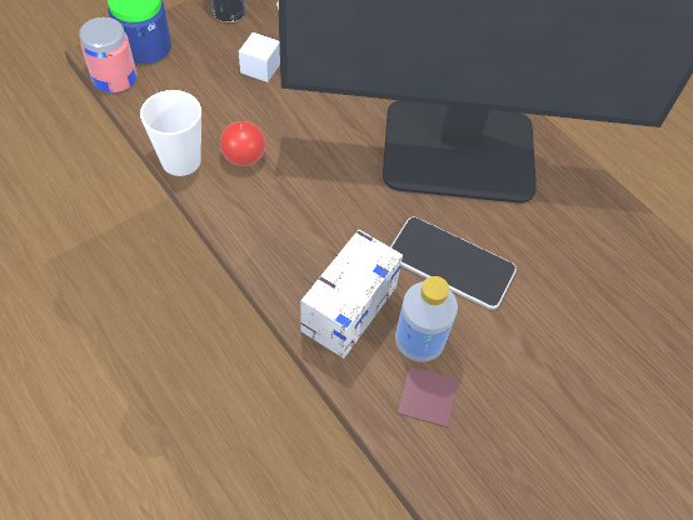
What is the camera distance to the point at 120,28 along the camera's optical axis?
1062mm

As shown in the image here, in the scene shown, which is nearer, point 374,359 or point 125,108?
point 374,359

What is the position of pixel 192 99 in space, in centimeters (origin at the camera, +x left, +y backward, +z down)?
(20.5, -99.4, -21.3)

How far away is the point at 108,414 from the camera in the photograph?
158.7cm

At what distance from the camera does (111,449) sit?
154.9cm

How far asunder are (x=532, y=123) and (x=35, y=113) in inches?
56.07

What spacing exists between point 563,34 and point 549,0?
0.055 metres

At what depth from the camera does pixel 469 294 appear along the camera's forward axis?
37.88 inches

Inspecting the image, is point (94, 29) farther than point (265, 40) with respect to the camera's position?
No

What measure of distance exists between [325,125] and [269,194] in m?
0.151

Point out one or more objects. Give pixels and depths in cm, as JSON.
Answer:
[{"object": "phone", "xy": [454, 263], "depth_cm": 98.6}, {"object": "box", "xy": [350, 293], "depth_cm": 87.0}, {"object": "tile", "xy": [428, 396], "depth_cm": 89.3}, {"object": "cup", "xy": [174, 118], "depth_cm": 103.0}]

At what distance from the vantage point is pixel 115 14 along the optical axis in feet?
3.548

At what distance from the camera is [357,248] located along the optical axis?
902mm

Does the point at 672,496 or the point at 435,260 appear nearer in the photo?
the point at 672,496

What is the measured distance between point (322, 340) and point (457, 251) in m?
0.224

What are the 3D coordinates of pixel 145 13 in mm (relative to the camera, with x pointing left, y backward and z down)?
(289, -1078, -356)

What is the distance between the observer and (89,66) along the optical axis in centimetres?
108.5

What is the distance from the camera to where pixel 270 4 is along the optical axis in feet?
4.082
